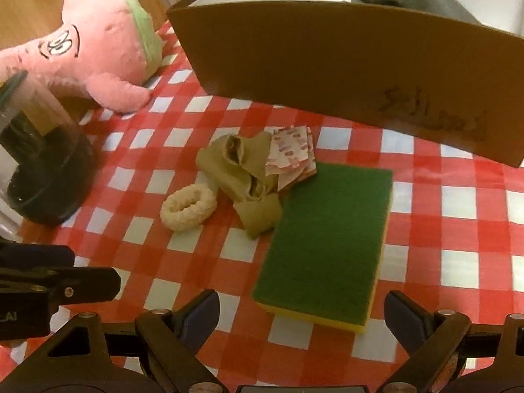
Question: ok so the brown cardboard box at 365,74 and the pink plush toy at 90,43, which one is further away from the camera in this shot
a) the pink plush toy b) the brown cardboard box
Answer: a) the pink plush toy

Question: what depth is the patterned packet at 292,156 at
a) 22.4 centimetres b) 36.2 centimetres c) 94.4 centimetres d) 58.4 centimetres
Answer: a) 22.4 centimetres

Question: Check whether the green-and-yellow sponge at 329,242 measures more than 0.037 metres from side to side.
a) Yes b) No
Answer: a) Yes

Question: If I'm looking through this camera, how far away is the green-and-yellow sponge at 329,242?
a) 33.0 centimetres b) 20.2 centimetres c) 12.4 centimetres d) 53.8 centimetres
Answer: b) 20.2 centimetres

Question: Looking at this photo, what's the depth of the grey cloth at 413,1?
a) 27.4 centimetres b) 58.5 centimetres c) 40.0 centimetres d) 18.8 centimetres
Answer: a) 27.4 centimetres

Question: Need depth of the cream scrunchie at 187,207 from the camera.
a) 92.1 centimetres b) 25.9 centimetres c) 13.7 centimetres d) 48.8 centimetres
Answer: b) 25.9 centimetres

